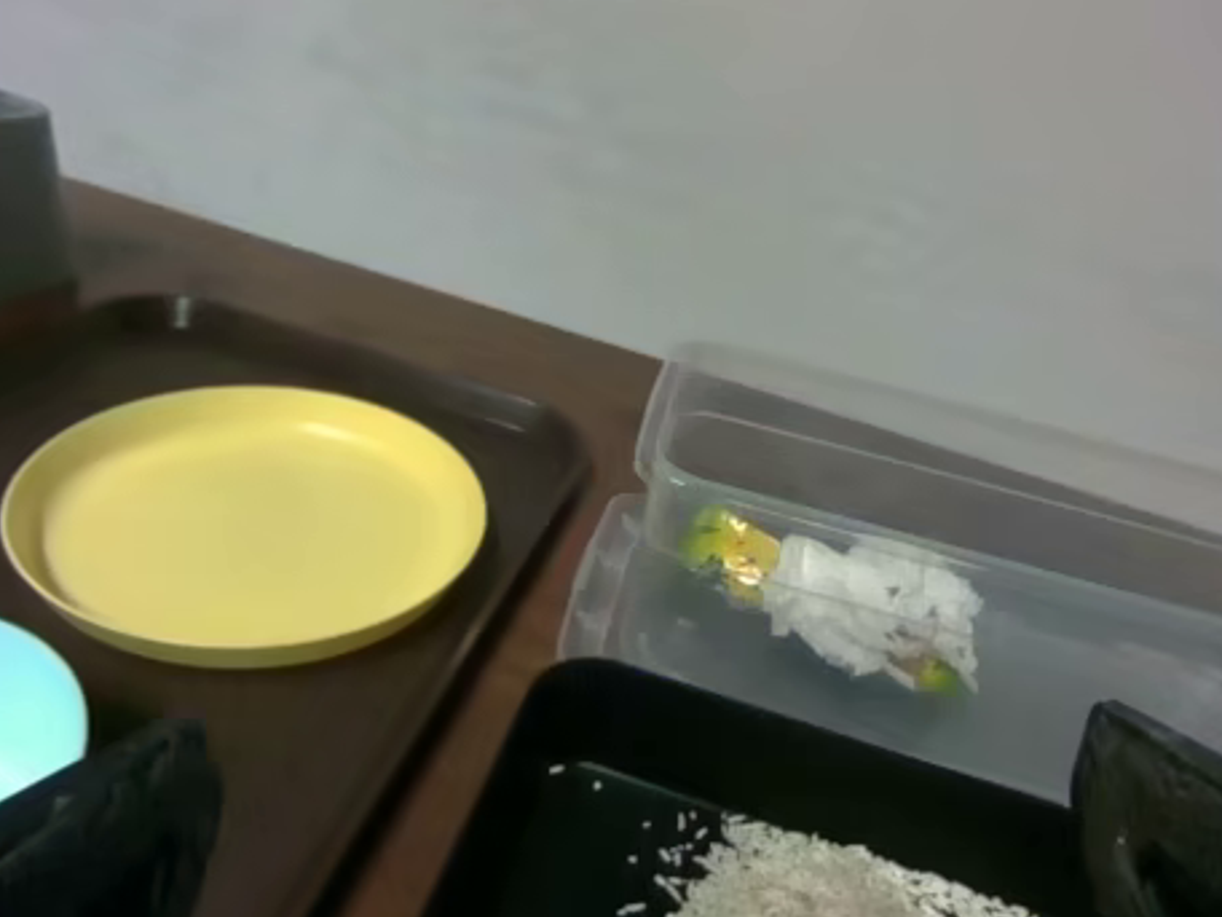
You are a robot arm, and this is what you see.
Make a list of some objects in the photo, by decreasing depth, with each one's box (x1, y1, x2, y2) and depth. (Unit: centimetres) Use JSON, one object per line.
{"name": "yellow plate", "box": [0, 386, 485, 668], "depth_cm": 37.2}
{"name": "crumpled white plastic", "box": [761, 536, 983, 689], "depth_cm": 35.8}

